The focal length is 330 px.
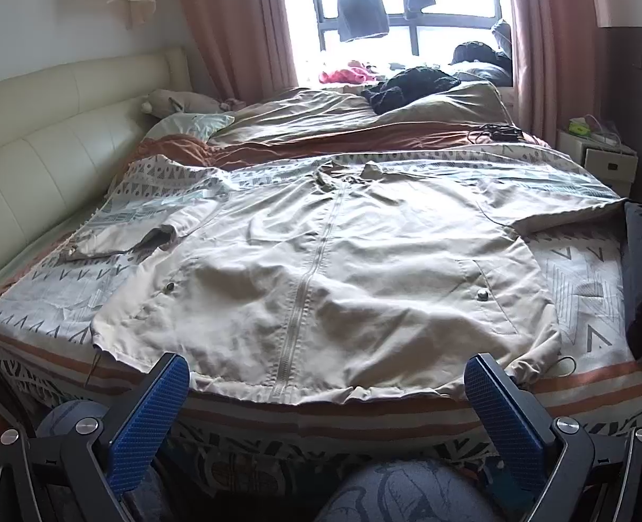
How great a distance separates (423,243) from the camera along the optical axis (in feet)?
1.815

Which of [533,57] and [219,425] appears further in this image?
[533,57]

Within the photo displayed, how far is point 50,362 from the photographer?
1.325ft

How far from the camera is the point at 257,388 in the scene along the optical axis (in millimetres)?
335

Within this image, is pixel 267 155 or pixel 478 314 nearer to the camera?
pixel 478 314

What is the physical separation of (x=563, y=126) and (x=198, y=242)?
2.025 m

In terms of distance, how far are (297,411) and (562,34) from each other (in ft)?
7.311

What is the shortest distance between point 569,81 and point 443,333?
79.04 inches

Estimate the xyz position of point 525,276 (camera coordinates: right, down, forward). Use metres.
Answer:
(0.293, 0.023, 0.420)

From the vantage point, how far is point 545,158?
0.902 meters

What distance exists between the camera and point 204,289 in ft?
1.665

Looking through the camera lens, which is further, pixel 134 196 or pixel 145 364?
pixel 134 196

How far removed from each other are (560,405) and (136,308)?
590 mm

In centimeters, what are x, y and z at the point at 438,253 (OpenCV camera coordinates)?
(18.8, -1.2, 52.1)

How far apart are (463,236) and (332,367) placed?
0.357 meters

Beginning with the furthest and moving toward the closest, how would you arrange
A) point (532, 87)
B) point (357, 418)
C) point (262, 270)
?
point (532, 87)
point (262, 270)
point (357, 418)

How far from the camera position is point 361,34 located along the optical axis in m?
1.831

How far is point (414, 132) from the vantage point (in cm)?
116.5

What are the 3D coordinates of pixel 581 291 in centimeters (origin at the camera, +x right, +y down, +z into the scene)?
(37.9, 4.5, 38.2)

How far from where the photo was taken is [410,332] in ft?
1.175

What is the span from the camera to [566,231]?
527 mm

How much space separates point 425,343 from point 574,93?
2043 mm

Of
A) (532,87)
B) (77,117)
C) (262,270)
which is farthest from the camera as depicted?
(532,87)
